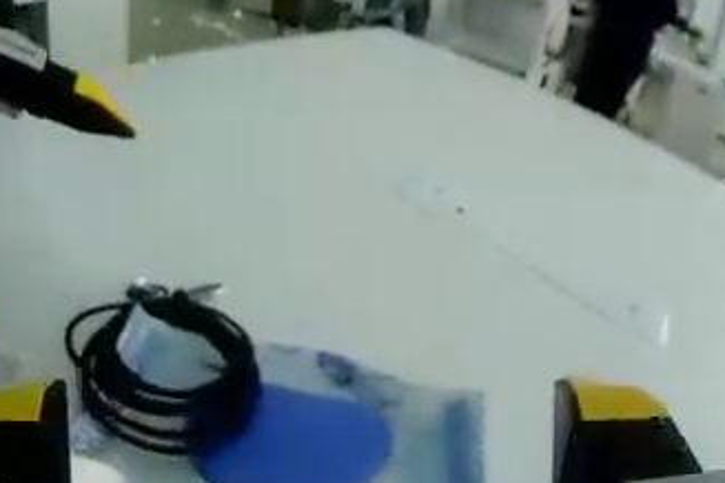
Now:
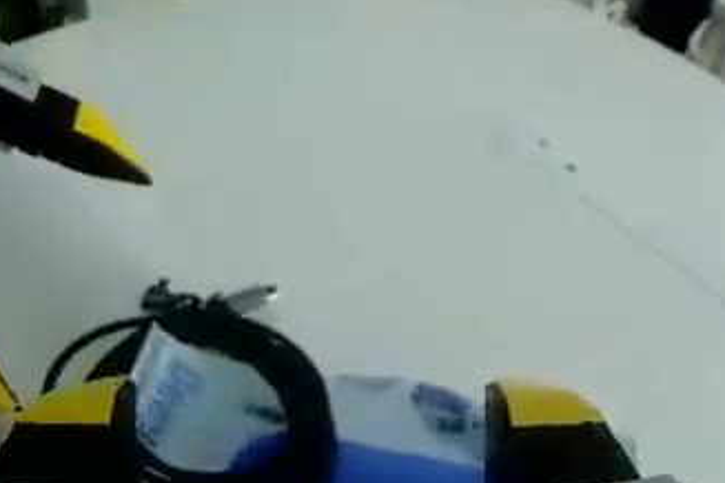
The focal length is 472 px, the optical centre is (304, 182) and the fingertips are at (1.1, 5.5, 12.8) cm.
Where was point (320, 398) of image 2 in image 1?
[250, 356]
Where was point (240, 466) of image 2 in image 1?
[195, 396]
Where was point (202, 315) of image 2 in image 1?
[170, 302]
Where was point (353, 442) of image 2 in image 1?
[273, 384]
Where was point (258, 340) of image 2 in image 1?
[208, 319]
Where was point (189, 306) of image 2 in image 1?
[161, 297]
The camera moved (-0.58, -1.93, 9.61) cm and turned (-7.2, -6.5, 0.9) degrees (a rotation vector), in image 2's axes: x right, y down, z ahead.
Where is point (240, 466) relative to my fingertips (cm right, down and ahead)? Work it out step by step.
Match in image 1: (195, 396)
Lens distortion: too large to triangulate
Depth by eye ≈ 15.0 cm
Right of the camera ≈ -2.4 cm
Down from the camera ≈ 10.5 cm
From the fingertips = (right, down, depth) - fingertips = (-2.4, 10.5, 15.0) - (1.1, 5.5, 12.8) = (-3.5, 5.0, 2.2) cm
If I closed now, would that point be between the fingertips? no
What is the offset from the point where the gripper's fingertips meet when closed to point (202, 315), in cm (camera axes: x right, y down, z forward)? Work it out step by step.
Match in image 1: (170, 302)
Lens distortion: small
Corrected for the turn = (170, 302) rotated by (7.2, 6.5, -0.9) degrees = (230, 240)
Shift in y = 240 - 315 = -75 px
Pixels from centre = 240 - 182 = 58 px
Depth = (focal length · move down - pixels from centre · move ahead) / shift = (472 · (-1.93) - 58 · 9.61) / (-75) = (-910.96 - 557.38) / (-75) = -1468.34 / (-75) = 19.6 cm
Right of the camera ≈ -4.4 cm
Down from the camera ≈ 5.8 cm
From the fingertips = (right, down, depth) - fingertips = (-4.4, 5.8, 19.6) - (1.1, 5.5, 12.8) = (-5.5, 0.3, 6.8) cm
If I closed now, would that point be between the fingertips? no
